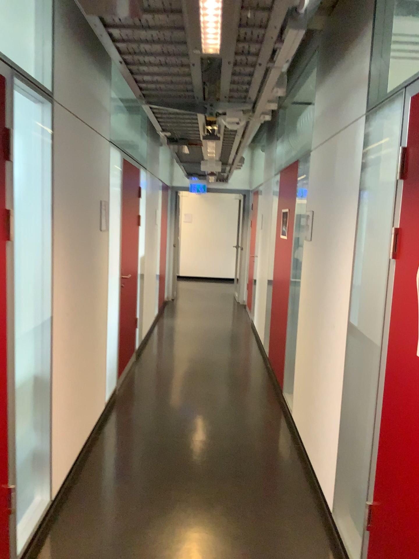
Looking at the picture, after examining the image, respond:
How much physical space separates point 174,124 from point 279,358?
228 centimetres

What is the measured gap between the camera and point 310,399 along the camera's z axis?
10.1 feet

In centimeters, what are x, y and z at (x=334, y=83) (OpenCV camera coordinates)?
(79, -120, 292)

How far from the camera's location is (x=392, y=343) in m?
1.75

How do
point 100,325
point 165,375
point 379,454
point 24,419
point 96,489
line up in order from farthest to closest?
point 165,375 → point 100,325 → point 96,489 → point 24,419 → point 379,454

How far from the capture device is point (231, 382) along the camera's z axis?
4.59 meters

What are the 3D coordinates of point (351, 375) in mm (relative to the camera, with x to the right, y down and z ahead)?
(729, 522, 2371)

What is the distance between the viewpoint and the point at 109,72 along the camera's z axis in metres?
3.14

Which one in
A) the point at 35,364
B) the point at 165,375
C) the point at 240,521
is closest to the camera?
the point at 35,364

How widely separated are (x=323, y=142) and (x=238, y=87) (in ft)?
3.17

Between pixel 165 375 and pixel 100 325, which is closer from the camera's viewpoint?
pixel 100 325

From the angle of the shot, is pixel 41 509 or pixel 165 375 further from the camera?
pixel 165 375

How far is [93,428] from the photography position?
11.0ft

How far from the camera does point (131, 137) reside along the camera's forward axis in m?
3.86

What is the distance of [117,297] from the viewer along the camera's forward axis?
162 inches

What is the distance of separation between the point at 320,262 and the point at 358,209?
2.69 feet

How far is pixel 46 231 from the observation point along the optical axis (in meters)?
2.29

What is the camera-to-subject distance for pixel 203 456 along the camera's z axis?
316cm

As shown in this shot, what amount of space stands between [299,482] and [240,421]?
883 mm

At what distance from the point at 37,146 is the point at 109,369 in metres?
2.33

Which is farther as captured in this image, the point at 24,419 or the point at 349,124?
the point at 349,124

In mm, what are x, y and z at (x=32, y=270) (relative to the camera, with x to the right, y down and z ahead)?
(-820, -12, 2164)

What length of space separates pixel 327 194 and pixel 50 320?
1.83 m
